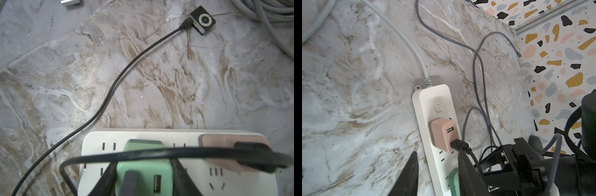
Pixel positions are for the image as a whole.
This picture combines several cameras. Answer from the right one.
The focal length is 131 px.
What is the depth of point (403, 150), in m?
0.217
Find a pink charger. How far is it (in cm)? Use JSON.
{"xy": [443, 134], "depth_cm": 19.1}
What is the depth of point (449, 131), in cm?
19.6
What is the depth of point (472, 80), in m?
0.363
